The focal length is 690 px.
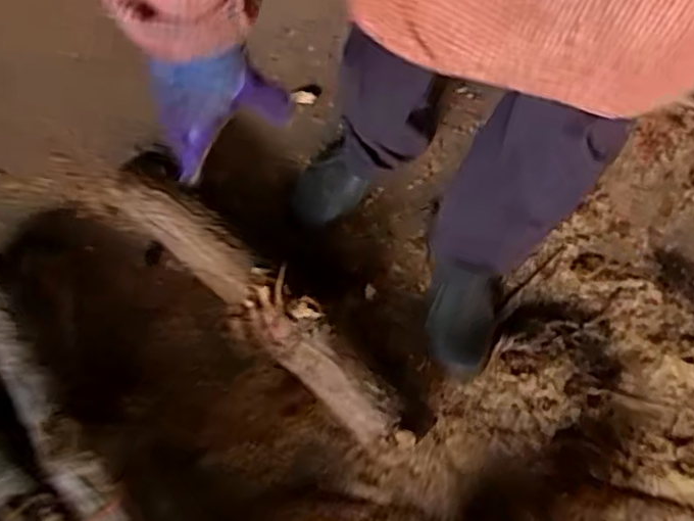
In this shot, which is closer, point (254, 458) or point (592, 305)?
point (254, 458)

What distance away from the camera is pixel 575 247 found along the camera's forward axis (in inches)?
38.53

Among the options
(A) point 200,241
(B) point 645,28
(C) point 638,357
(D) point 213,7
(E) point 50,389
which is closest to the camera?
(D) point 213,7

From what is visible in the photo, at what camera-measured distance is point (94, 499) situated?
2.255ft

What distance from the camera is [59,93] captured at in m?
0.984

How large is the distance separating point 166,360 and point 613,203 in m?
0.659

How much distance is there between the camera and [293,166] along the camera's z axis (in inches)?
39.67

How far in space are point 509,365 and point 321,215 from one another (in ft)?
1.043

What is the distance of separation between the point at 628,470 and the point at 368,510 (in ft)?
1.089

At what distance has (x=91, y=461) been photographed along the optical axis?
700 millimetres

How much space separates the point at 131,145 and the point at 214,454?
1.460 feet

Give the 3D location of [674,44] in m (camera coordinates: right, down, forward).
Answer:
(0.247, -0.163, 0.535)

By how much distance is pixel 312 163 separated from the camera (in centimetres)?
95.7

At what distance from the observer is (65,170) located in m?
0.961

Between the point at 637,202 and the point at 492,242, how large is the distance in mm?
365

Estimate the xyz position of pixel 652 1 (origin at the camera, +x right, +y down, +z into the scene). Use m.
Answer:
(0.222, -0.189, 0.514)

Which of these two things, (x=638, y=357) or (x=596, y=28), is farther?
(x=638, y=357)

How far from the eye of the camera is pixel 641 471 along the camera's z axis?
2.921 ft

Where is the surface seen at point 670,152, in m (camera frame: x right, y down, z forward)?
(0.474, -0.158, 1.040)

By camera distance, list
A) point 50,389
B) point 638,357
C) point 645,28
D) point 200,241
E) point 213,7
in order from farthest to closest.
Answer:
point 638,357, point 200,241, point 50,389, point 645,28, point 213,7

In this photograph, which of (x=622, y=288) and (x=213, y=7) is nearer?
(x=213, y=7)

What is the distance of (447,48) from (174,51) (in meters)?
0.240

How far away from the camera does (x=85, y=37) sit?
100.2 centimetres
